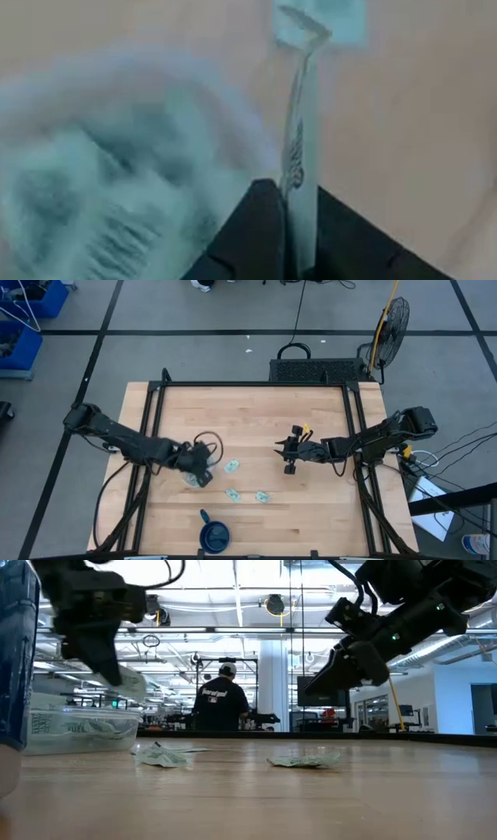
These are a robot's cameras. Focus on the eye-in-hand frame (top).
**Question:** Give an estimate of the distance between the spot at (x=123, y=112) and the spot at (x=158, y=90). [millimeters]
**Answer:** 15 mm

**Question:** Please report the distance between the lens and the spot at (x=379, y=51).
(A) 119 mm
(B) 41 mm
(C) 70 mm
(D) 203 mm
**Answer:** (D)

**Question:** How far does the spot at (x=123, y=112) lie from the point of view of this shot?
(A) 390 mm
(B) 846 mm
(C) 180 mm
(D) 1837 mm
**Answer:** (C)

**Question:** Say the depth of the spot at (x=125, y=268).
(A) 154 mm
(B) 83 mm
**Answer:** (A)

**Question:** Identify the one closer to the camera: the spot at (x=301, y=39) or the spot at (x=214, y=223).
(A) the spot at (x=301, y=39)
(B) the spot at (x=214, y=223)
**Answer:** (B)

